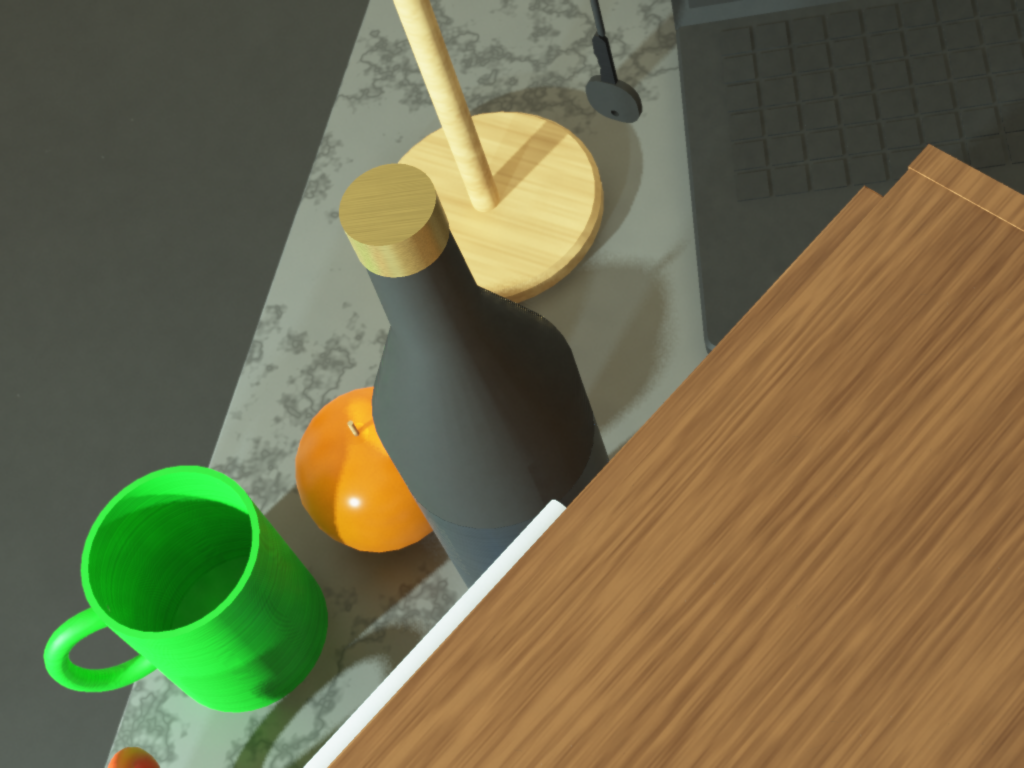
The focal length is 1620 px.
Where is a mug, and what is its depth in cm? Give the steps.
Pixel: (182, 577)
Edges: (179, 687), (211, 469)
Size in the image = sqrt((211 - 179)^2 + (687 - 469)^2) = 220 px
Actual size: about 10.1 cm
Depth = focal length * actual size / size in the image = 1620 * 10.1 / 220 = 74.4 cm
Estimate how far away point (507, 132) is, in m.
0.857
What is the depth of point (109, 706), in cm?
151.0
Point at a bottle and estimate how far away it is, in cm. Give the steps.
Pixel: (465, 379)
Edges: (372, 407), (532, 311)
Size in the image = sqrt((532 - 372)^2 + (407 - 311)^2) = 187 px
Actual size: about 6.6 cm
Depth = focal length * actual size / size in the image = 1620 * 6.6 / 187 = 57.2 cm
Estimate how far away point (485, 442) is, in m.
0.550
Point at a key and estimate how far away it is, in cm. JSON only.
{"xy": [611, 89], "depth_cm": 69.2}
